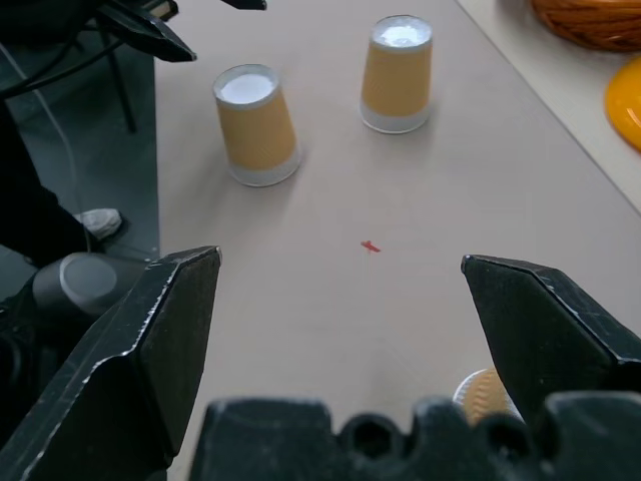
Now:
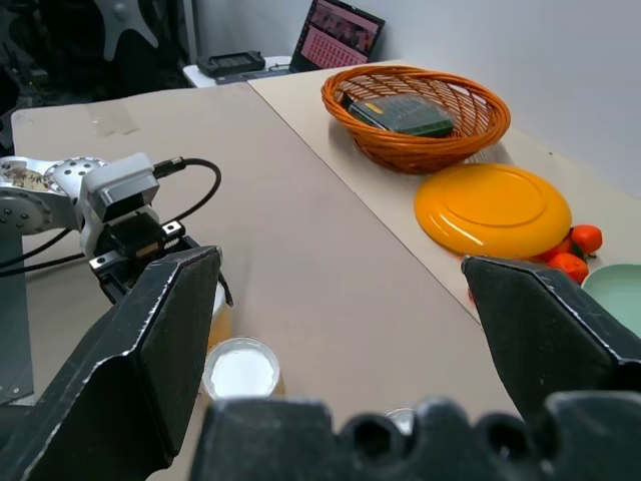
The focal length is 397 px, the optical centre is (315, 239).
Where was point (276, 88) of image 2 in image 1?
out of view
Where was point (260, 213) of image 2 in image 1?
hidden
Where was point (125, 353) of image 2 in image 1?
on the gripper
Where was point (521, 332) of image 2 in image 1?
on the gripper
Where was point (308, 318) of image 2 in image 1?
[441, 218]
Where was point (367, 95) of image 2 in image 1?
out of view
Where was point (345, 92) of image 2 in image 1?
out of view
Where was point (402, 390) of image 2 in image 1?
hidden
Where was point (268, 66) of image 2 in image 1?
out of view
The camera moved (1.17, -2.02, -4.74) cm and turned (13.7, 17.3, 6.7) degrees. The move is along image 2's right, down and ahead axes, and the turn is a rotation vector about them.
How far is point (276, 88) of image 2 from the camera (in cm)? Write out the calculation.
Same point in image 1: out of view, so can't triangulate
Depth: about 78.9 cm
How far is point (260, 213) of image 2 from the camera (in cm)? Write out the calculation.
Same point in image 1: hidden, so can't triangulate
Depth: about 49.9 cm
